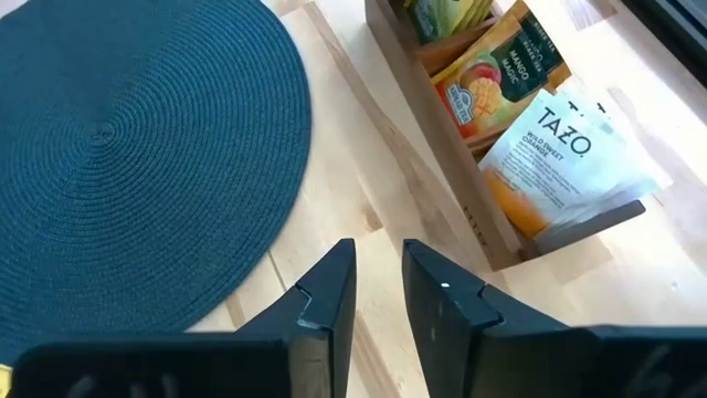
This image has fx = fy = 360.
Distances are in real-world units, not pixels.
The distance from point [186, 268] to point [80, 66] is 23 centimetres.
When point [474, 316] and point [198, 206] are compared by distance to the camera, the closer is point [474, 316].
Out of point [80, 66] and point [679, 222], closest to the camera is point [679, 222].
